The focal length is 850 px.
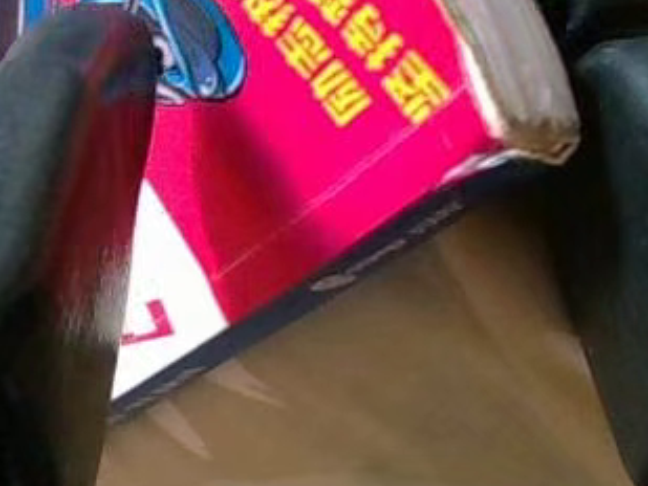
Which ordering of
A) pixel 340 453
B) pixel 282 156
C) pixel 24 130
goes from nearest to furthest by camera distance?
pixel 24 130 < pixel 282 156 < pixel 340 453

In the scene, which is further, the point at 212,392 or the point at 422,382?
the point at 212,392

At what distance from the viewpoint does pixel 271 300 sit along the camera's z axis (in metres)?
0.099

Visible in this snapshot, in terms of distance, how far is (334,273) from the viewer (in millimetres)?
95

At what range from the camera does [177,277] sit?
0.112m

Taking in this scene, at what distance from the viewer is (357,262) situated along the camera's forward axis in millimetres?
93

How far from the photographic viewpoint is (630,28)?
0.255 ft

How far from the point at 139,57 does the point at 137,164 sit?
0.012 meters

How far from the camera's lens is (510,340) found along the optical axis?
0.099m

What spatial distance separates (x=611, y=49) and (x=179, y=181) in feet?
0.184

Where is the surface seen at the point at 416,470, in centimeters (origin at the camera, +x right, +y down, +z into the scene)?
(1.2, 3.1, 12.0)

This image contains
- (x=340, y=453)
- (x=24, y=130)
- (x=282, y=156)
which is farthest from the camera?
(x=340, y=453)

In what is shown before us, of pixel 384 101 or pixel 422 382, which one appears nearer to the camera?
pixel 384 101

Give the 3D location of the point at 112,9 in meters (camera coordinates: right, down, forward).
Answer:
(-0.025, -0.027, 0.095)

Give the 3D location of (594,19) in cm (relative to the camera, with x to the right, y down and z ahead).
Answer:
(2.6, -2.1, 7.7)

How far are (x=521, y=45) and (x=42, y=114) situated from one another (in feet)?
0.133

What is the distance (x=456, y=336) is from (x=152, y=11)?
0.057 metres

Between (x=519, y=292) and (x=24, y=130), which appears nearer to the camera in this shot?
(x=24, y=130)

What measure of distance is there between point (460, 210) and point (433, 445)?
0.150ft

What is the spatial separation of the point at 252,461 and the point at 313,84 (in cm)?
7.3

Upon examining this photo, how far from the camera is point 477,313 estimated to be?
0.328ft

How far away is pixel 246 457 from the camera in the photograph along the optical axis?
138mm

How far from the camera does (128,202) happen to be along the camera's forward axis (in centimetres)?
9.3
